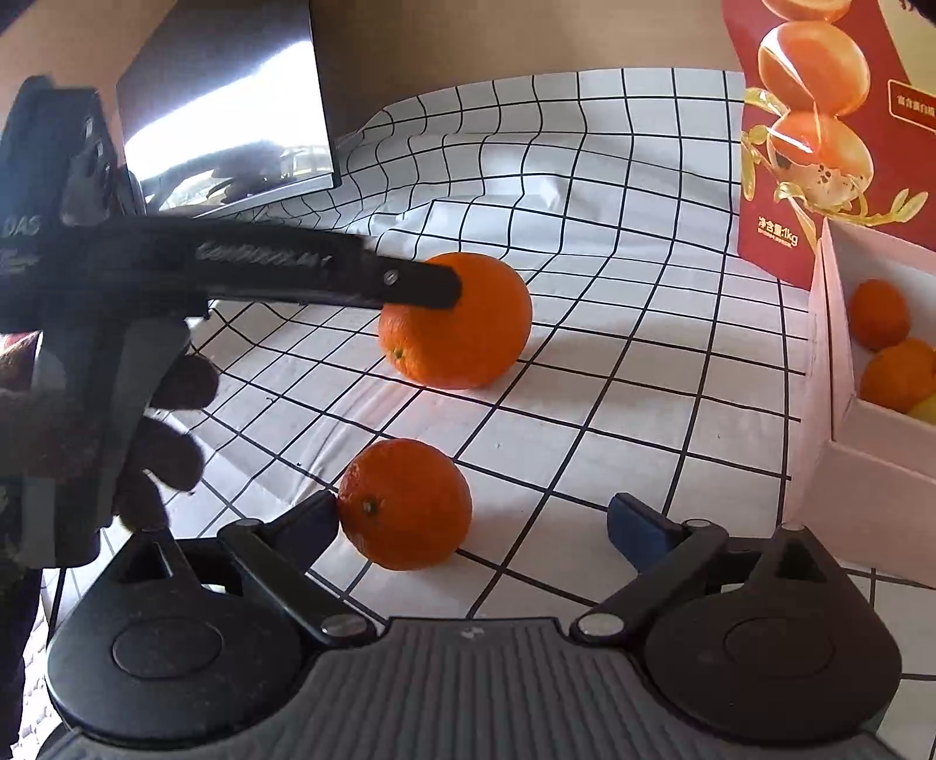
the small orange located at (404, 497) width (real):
0.04 m
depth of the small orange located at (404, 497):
0.12 m
